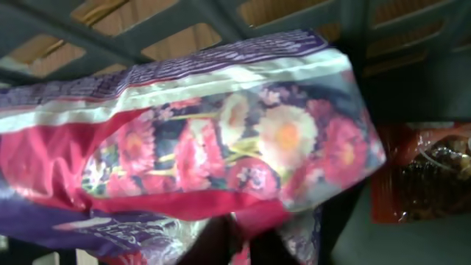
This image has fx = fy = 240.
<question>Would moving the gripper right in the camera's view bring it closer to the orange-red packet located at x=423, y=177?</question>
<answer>yes</answer>
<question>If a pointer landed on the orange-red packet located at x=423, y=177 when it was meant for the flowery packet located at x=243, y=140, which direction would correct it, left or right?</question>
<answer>left</answer>
